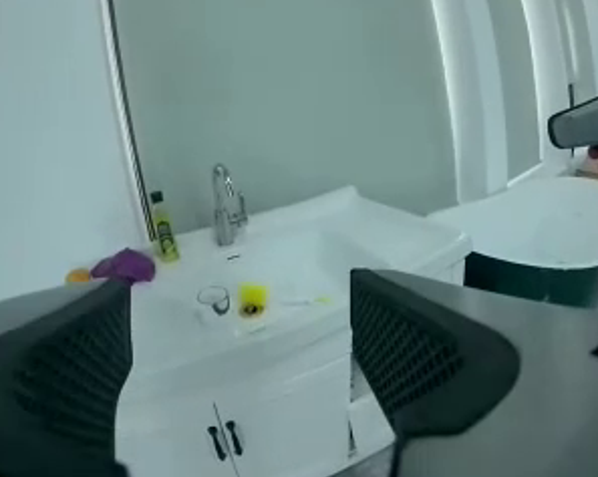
the surface at (x=373, y=343) camera distance (cm):
9.3
the surface at (x=208, y=63) depth (cm):
89.4
measured depth of the surface at (x=341, y=401) (cm):
74.0
3D dist the surface at (x=208, y=63) to the surface at (x=373, y=343) (cm):
106.6
the surface at (x=395, y=133) minus the surface at (x=494, y=262) depth (cm):
52.5
the surface at (x=202, y=93) distance from viewpoint (cm):
92.2
real distance the surface at (x=202, y=93) to the surface at (x=341, y=401) (cm):
98.9
